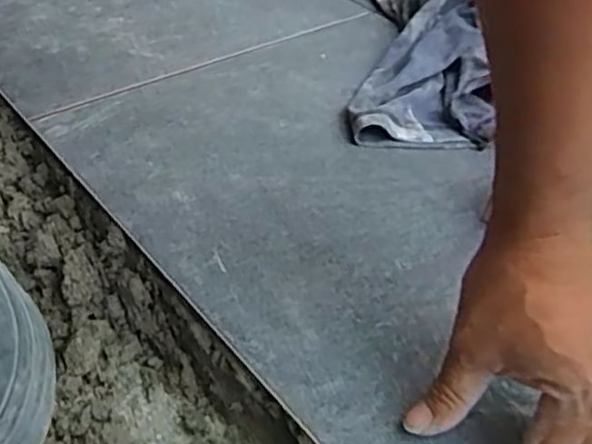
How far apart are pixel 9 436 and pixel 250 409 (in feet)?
0.434

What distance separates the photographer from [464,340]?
0.348 metres

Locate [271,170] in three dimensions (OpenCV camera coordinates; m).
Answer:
(-0.020, -0.039, 0.520)

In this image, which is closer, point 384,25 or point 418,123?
point 418,123

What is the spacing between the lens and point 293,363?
0.395 meters

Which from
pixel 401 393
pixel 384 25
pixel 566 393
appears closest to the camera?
pixel 566 393

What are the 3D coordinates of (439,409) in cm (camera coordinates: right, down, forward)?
(7.0, 9.3, 35.9)

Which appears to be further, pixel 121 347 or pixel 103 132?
pixel 103 132

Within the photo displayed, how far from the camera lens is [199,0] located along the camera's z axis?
730 mm

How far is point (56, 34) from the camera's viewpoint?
63.0 centimetres

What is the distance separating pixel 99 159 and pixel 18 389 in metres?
0.201

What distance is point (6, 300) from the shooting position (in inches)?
15.79

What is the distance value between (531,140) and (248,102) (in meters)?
0.322

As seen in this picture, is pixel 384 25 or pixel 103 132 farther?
pixel 384 25

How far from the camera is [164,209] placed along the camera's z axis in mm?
471

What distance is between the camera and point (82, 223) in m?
0.495

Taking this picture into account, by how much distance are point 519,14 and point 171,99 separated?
13.49 inches

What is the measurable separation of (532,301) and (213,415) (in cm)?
19.3

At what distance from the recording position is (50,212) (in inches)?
19.68

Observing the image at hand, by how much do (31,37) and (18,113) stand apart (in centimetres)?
12.2

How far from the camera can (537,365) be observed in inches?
12.96

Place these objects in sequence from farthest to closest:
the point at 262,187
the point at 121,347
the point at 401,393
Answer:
the point at 262,187 > the point at 121,347 > the point at 401,393

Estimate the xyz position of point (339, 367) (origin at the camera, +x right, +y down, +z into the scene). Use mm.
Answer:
(22, 81, 396)
